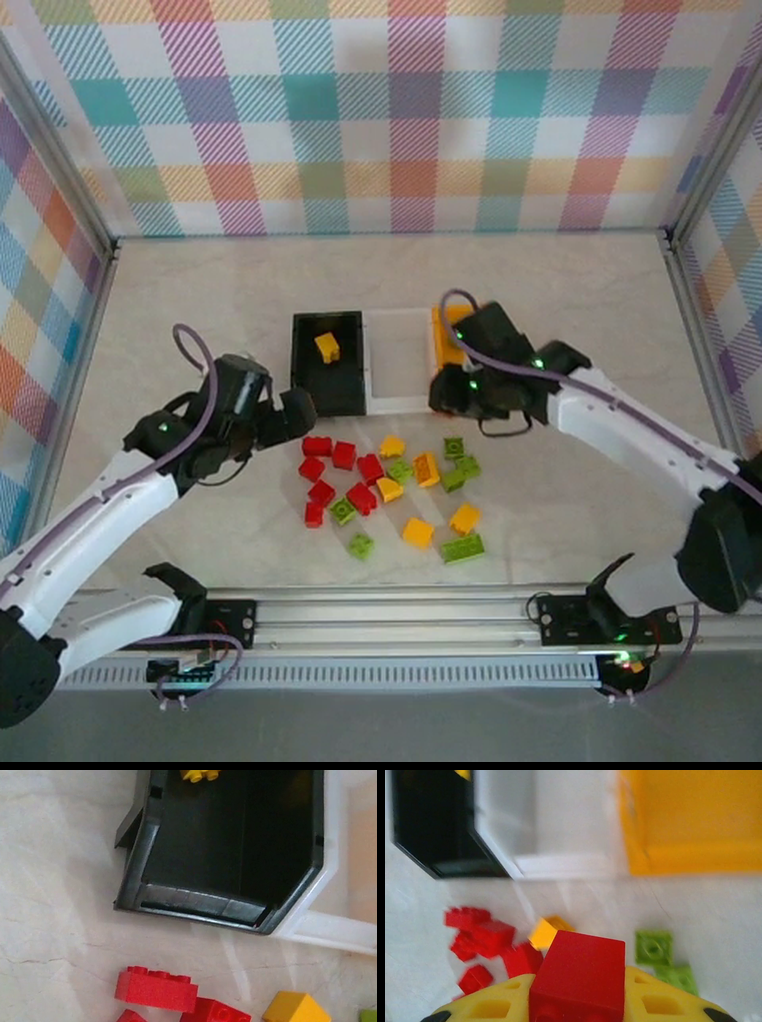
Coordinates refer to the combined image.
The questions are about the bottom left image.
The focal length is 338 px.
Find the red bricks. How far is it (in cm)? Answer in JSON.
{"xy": [156, 988], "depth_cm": 21.7}
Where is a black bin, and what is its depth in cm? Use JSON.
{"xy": [221, 824], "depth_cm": 28.3}
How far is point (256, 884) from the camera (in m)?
0.262
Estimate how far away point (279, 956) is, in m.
0.289
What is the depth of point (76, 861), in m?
0.241
